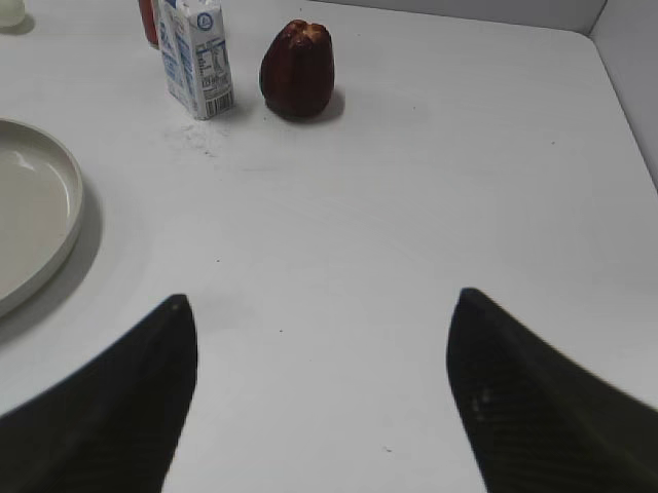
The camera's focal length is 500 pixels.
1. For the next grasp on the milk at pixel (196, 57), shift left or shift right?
left
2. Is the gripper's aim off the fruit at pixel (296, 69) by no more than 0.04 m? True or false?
True.
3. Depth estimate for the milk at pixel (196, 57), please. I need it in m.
0.450
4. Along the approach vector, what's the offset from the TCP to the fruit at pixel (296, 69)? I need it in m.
0.380
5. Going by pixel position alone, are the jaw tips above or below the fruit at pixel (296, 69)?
Below.
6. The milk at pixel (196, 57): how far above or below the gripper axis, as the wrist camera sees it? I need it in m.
0.025 up
